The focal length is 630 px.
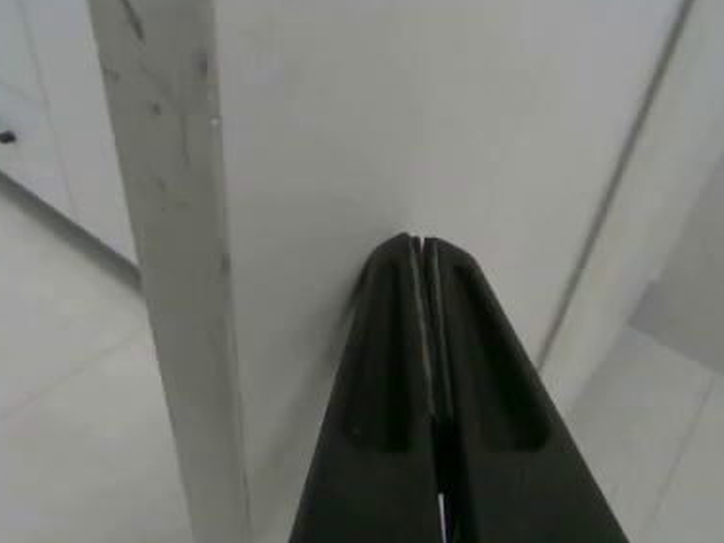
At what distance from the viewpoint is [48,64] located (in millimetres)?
846

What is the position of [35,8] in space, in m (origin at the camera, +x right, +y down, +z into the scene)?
(-0.413, -0.333, 0.801)

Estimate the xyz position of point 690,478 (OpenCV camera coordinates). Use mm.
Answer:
(510, 323, 965)

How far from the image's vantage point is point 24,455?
34.52 inches

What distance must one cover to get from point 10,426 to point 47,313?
0.24 m

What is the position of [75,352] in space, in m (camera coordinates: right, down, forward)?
(-0.467, 0.132, 1.031)

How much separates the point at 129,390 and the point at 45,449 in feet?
0.47

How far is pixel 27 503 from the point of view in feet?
2.70

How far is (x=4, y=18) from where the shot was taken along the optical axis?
0.86 m

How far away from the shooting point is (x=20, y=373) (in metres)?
0.99

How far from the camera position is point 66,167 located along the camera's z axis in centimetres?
96.6

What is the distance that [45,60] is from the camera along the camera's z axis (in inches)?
33.50

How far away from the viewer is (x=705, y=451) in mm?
1007

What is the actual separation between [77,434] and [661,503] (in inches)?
34.05

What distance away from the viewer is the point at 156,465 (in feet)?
2.91

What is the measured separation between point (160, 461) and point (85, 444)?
11.3 cm

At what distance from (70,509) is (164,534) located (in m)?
0.13
